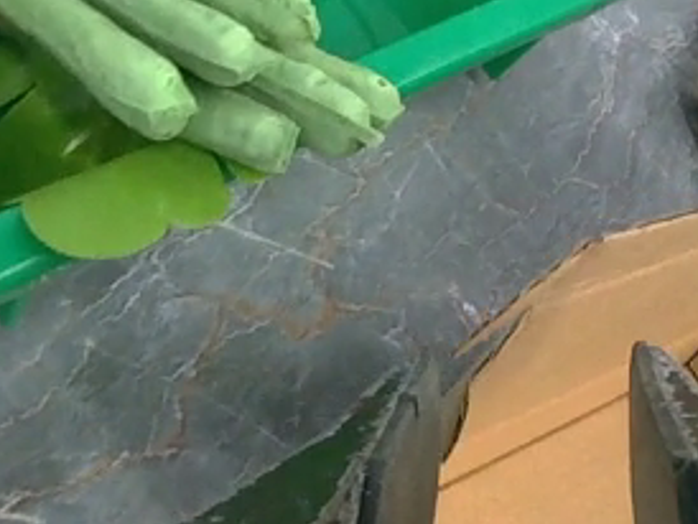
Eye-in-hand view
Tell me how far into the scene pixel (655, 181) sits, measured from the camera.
About 12.6 inches.
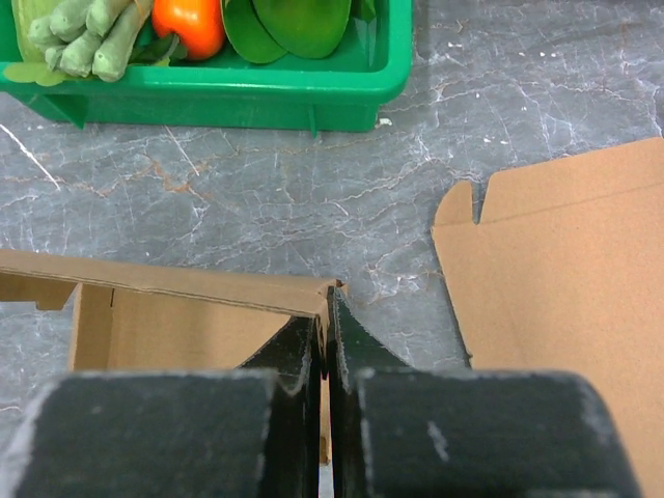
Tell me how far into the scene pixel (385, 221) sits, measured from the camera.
About 9.5 inches.
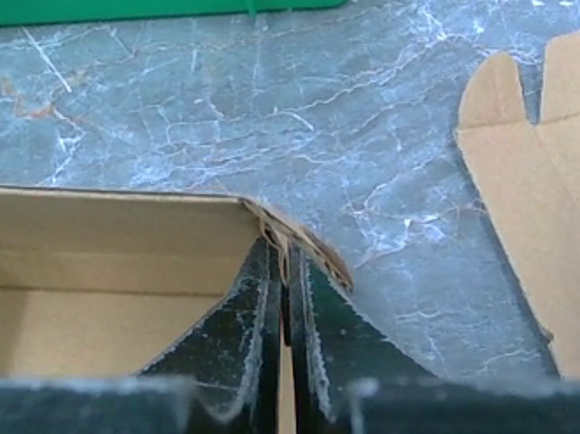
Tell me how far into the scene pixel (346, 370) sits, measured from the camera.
About 3.3 inches.
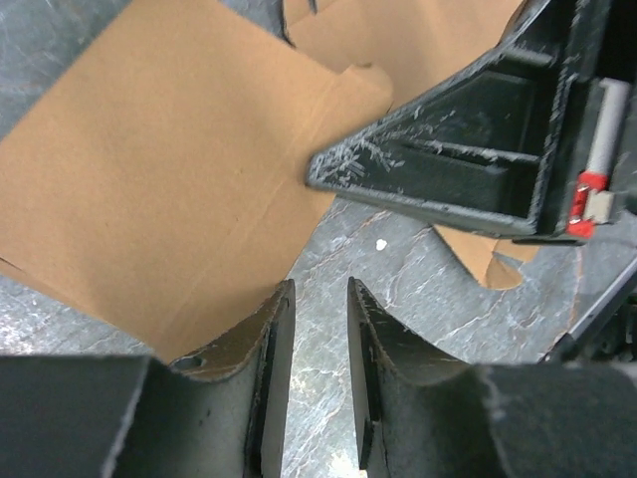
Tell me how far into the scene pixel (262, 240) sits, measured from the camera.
About 5.4 inches.
